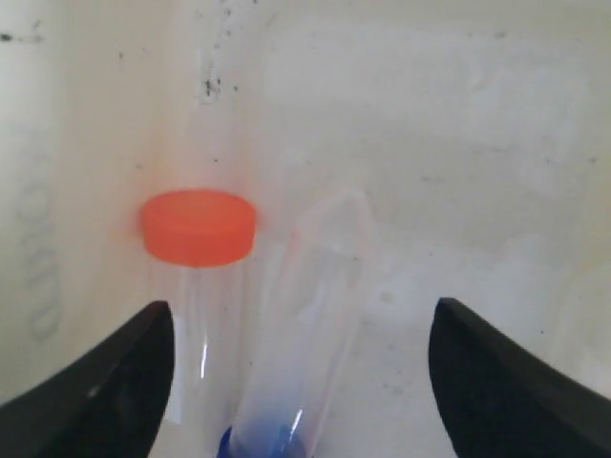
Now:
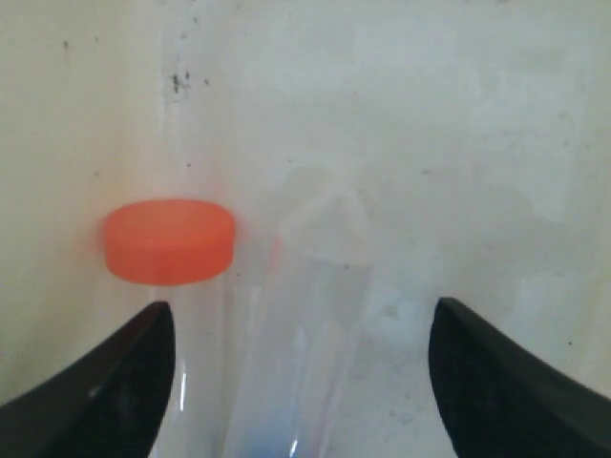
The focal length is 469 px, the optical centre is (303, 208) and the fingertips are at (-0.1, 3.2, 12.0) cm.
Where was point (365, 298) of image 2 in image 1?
[366, 285]
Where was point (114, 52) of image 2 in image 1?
[157, 58]
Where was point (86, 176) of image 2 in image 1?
[129, 167]
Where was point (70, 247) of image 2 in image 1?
[114, 229]
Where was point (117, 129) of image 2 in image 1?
[156, 126]
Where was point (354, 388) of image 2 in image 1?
[353, 363]
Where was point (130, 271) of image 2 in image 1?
[164, 253]
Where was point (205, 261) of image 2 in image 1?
[230, 247]
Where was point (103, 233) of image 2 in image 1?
[142, 218]
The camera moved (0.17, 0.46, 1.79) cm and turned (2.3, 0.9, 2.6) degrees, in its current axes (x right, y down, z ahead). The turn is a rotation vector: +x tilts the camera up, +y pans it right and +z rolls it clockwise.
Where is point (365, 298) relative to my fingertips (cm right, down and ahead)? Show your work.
In image 1: (366, 285)
Lens distortion: small
Without the rotation = (366, 285) rotated by (-2.3, -0.9, -2.6) degrees = (363, 301)
Disparity in y = 301 − 298 = 3 px, too small to triangulate
Depth ≈ 13.5 cm
Right of the camera = (x − centre x) × depth ÷ focal length = (365 − 303) × 13.5 ÷ 469 = 1.8 cm
Down from the camera = (y − centre y) × depth ÷ focal length = (298 − 208) × 13.5 ÷ 469 = 2.6 cm
From the fingertips = (right, down, depth) − fingertips = (1.8, 2.6, 13.5) − (-0.1, 3.2, 12.0) = (1.9, -0.6, 1.5) cm
Is that point where the fingertips would close? no
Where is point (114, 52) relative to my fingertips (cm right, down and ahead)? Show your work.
In image 1: (157, 58)
Lens distortion: small
Without the rotation = (157, 58) rotated by (-2.3, -0.9, -2.6) degrees = (144, 85)
Disparity in y = 85 − 52 = 33 px
Pixels from centre = 85 − 208 = -123 px
Depth = (focal length × move down − pixels from centre × move ahead) ÷ disparity = (469 × 0.46 − (-123) × 1.79) ÷ 33 = (215.74 − (-220.17)) ÷ 33 = 435.91 ÷ 33 = 13.2 cm
Right of the camera = (x − centre x) × depth ÷ focal length = (114 − 303) × 13.2 ÷ 469 = -5.3 cm
Down from the camera = (y − centre y) × depth ÷ focal length = (52 − 208) × 13.2 ÷ 469 = -4.4 cm
From the fingertips = (right, down, depth) − fingertips = (-5.3, -4.4, 13.2) − (-0.1, 3.2, 12.0) = (-5.2, -7.6, 1.2) cm
Is that point where the fingertips would close? no
